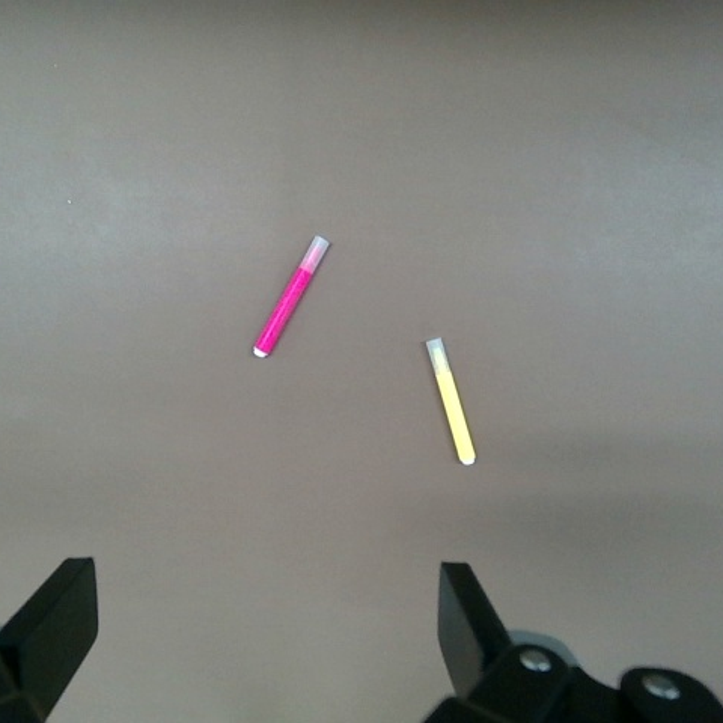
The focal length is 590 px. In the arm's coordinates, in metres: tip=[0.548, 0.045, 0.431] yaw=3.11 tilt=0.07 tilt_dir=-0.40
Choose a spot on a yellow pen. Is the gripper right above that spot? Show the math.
Yellow pen: pixel (452, 399)
Spot straight below the gripper: (326, 383)
Error right in the image ≈ 0.126 m
Error up in the image ≈ -0.015 m
Image right, in the arm's axes = (cos(yaw), sin(yaw)) = (cos(3.11), sin(3.11)) = (-1.000, 0.032)
Image up, in the arm's axes = (-sin(yaw), cos(yaw)) = (-0.032, -1.000)
Move = error right × image right + error up × image up = 0.126 × (-1.000, 0.032) + (-0.015) × (-0.032, -1.000) = (-0.126, 0.019) m
Target = tip + move = (0.548, 0.045) + (-0.126, 0.019) = (0.422, 0.064) m
Length of the move = √((-0.126)² + 0.019²) = 0.127 m
Lined up (within 0.02 m)? 0.127 ≥ 0.02, so no
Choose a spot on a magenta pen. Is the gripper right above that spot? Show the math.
Magenta pen: pixel (289, 297)
Spot straight below the gripper: (326, 383)
Error right in the image ≈ -0.036 m
Error up in the image ≈ 0.088 m
Image right, in the arm's axes = (cos(yaw), sin(yaw)) = (cos(3.11), sin(3.11)) = (-1.000, 0.032)
Image up, in the arm's axes = (-sin(yaw), cos(yaw)) = (-0.032, -1.000)
Move = error right × image right + error up × image up = -0.036 × (-1.000, 0.032) + 0.088 × (-0.032, -1.000) = (0.033, -0.089) m
Target = tip + move = (0.548, 0.045) + (0.033, -0.089) = (0.581, -0.044) m
Length of the move = √(0.033² + (-0.089)²) = 0.095 m
Lined up (within 0.02 m)? 0.095 ≥ 0.02, so no
